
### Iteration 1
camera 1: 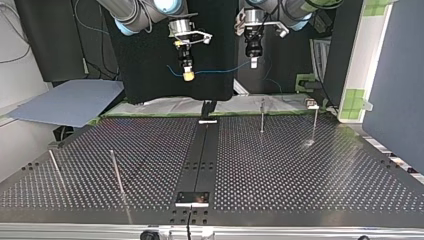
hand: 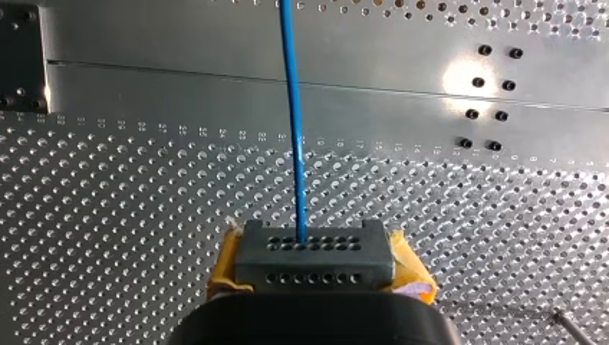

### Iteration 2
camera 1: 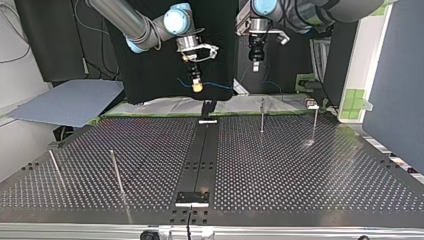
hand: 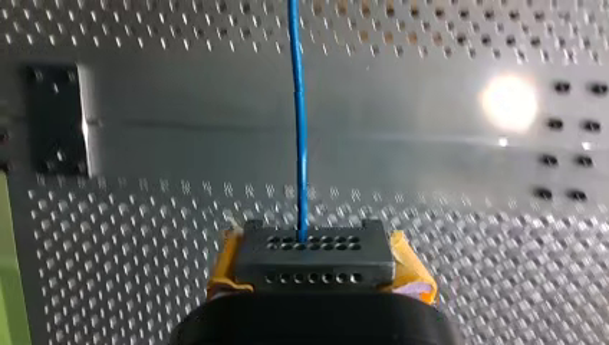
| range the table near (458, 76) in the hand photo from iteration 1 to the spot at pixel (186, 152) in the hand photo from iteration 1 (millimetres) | 282 |
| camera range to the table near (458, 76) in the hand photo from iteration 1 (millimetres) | 422 |
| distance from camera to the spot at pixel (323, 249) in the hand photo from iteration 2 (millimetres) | 113 |
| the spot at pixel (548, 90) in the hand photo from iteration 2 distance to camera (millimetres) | 365 |
